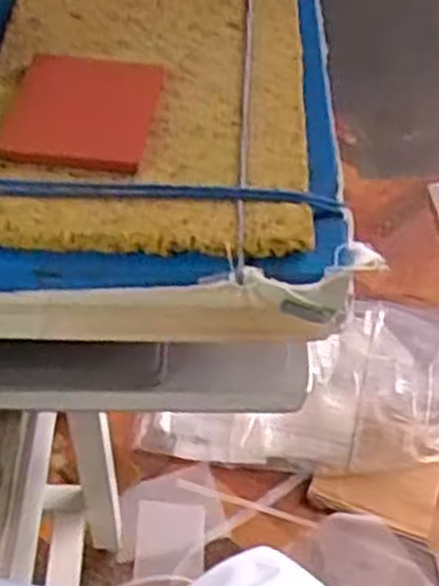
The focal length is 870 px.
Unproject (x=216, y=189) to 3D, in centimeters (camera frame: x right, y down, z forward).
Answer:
(-0.1, -5.2, 44.7)

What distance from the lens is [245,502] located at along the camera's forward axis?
150.4 cm

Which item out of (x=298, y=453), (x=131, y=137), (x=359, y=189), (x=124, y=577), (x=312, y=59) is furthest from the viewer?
(x=359, y=189)

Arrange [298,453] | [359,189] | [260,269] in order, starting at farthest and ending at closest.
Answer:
[359,189] → [298,453] → [260,269]

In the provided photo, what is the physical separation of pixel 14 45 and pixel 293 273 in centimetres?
24.5

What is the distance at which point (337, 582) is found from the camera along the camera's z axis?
1.368m

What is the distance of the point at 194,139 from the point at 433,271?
152.2 cm

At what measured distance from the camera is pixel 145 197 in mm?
446

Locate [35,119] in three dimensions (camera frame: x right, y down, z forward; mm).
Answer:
(-101, -94, 479)

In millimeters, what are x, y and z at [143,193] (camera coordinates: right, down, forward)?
(-39, -51, 447)

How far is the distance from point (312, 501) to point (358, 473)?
0.318 ft

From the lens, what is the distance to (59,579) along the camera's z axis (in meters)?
1.209

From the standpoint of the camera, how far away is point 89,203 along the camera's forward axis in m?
0.441

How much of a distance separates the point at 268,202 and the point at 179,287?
64 millimetres

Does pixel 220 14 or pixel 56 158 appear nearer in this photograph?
pixel 56 158

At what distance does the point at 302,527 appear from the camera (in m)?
1.446

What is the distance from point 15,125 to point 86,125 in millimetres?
41

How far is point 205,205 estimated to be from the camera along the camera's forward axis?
442 millimetres

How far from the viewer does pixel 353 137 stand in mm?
2233

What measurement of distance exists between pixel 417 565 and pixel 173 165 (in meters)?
1.134

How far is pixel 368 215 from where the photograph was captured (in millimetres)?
2053

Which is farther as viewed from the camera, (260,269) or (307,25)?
(307,25)
